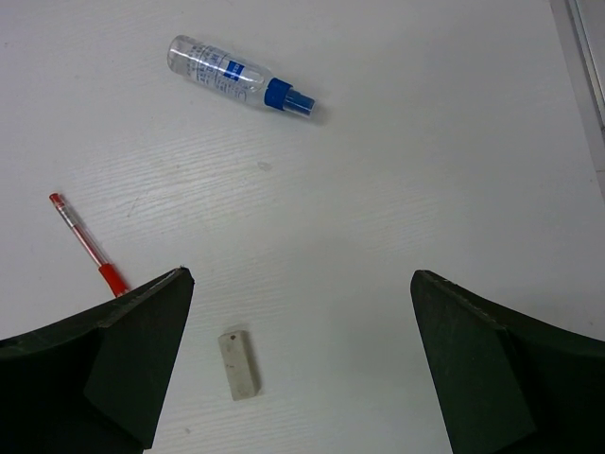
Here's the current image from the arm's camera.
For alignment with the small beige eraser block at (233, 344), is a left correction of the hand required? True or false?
True
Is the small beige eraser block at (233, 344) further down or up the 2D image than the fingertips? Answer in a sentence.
The small beige eraser block at (233, 344) is further down in the 2D image.
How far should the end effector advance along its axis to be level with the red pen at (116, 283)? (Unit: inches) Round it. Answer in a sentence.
Ignoring sideways offset, the red pen at (116, 283) is ahead of the fingertips along the gripper's axis by 4in.
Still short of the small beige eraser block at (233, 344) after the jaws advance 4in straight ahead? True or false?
False
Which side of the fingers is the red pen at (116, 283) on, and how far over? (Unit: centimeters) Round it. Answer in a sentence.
The lateral shift required before the jaws line up with the red pen at (116, 283) is 16cm left.
